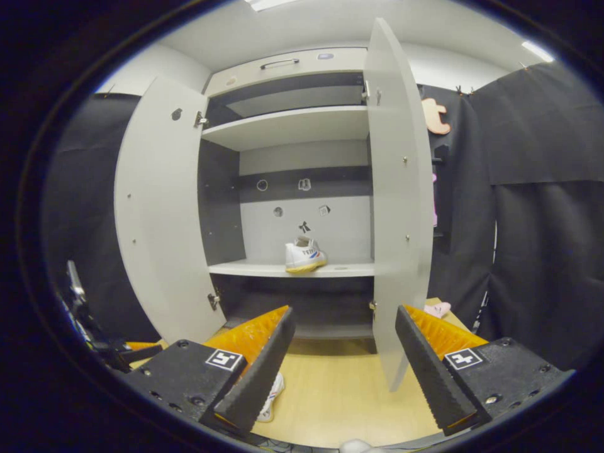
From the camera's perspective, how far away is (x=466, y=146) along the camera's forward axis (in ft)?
2.465

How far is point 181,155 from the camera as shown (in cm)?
42.9

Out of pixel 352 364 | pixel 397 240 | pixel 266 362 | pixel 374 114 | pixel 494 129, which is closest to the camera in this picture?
pixel 266 362

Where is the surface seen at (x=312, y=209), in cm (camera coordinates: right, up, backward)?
(3.7, 7.0, -74.0)

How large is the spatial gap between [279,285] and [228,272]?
12.18 inches

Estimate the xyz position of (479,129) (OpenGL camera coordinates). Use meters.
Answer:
(0.982, 0.677, -0.692)

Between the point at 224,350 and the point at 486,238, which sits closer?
the point at 224,350

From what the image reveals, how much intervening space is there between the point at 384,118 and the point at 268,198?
0.578 m

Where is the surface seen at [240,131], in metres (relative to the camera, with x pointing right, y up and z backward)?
(-0.202, 0.323, -0.531)

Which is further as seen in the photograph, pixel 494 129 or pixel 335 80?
pixel 494 129

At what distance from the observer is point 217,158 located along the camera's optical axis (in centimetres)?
61.7

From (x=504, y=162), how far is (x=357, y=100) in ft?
2.712

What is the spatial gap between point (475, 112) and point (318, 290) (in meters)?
1.444

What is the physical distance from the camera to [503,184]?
0.621 m

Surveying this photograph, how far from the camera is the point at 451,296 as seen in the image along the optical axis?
0.859 metres

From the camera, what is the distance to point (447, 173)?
82.2 centimetres

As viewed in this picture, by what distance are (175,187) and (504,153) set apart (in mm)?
1361

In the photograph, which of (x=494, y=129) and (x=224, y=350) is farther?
(x=494, y=129)

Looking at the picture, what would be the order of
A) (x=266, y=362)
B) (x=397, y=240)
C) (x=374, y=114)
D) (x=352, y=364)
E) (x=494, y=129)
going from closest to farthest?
(x=266, y=362)
(x=397, y=240)
(x=374, y=114)
(x=352, y=364)
(x=494, y=129)

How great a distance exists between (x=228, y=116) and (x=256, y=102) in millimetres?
118

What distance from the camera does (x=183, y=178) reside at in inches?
17.81

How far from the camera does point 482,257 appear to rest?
77.8 cm

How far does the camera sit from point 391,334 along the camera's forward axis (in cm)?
26.2
